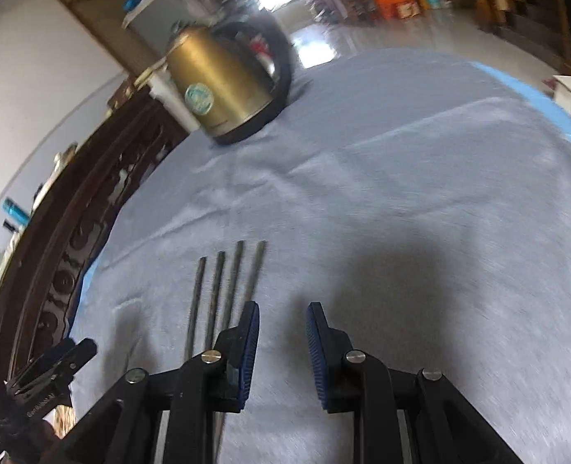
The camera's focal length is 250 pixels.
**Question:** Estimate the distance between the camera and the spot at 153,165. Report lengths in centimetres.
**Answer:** 71.1 centimeters

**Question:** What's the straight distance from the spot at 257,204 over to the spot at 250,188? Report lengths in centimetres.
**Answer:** 3.6 centimeters

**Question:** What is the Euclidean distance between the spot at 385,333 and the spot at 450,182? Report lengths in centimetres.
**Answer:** 12.7 centimeters

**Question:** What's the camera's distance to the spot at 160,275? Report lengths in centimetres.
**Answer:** 28.6 centimeters

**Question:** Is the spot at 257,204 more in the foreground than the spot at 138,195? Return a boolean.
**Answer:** true

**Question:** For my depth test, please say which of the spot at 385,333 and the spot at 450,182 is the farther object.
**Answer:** the spot at 450,182

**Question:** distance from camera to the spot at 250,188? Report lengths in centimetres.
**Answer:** 29.1 centimeters

